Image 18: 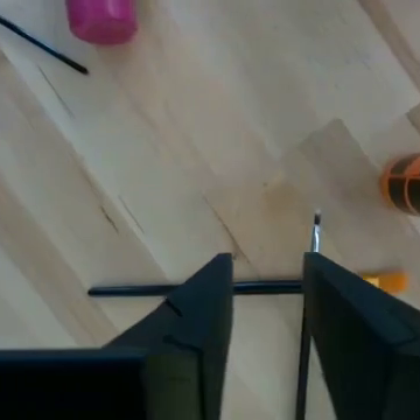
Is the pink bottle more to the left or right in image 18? left
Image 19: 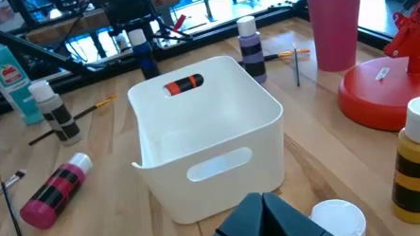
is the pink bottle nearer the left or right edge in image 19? right
